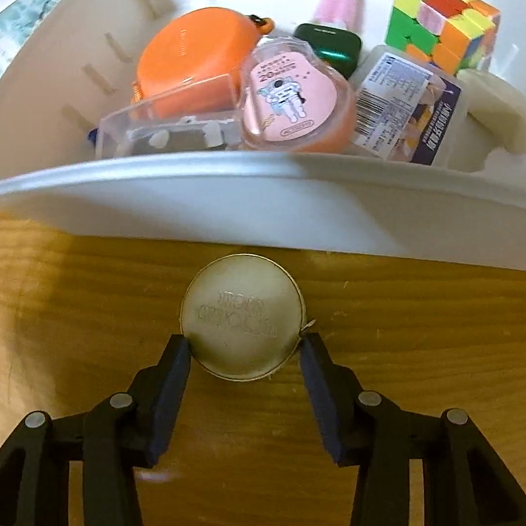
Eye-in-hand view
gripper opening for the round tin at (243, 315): 5.3 cm
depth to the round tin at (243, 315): 12.0 cm
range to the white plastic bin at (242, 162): 5.7 cm
